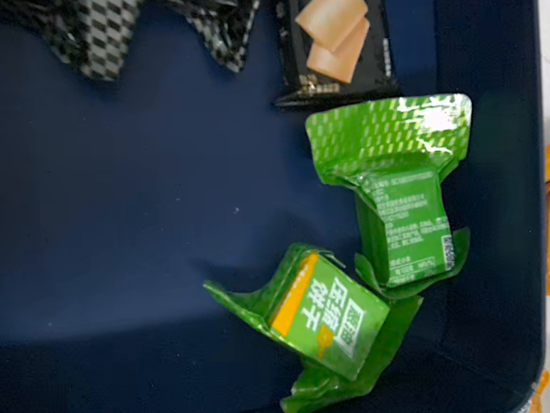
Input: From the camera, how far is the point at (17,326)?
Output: around 0.163 metres
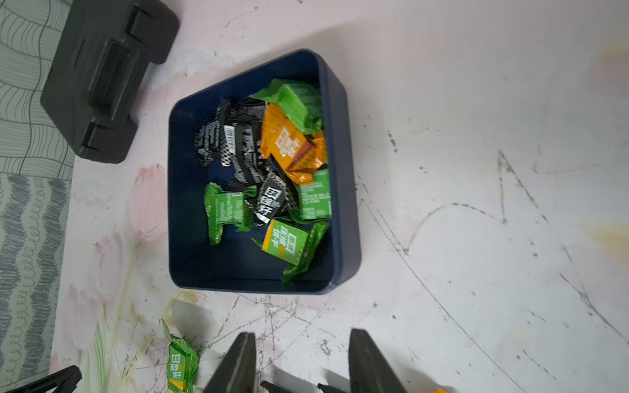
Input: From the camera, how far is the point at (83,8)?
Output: around 0.374 metres
